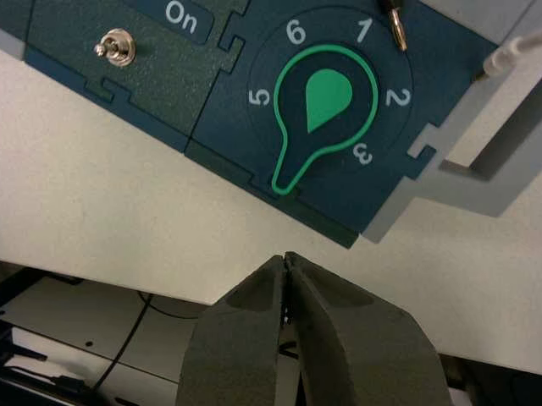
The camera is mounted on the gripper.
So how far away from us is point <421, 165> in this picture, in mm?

Roughly 166 mm.

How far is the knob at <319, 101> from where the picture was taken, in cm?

It's 14.4 cm away.

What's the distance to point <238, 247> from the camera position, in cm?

30.3 cm or so.

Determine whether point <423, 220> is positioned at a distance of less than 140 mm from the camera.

no

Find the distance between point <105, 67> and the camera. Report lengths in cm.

About 17.8 cm from the camera.

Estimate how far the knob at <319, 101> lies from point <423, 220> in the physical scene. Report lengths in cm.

Close to 16.2 cm.

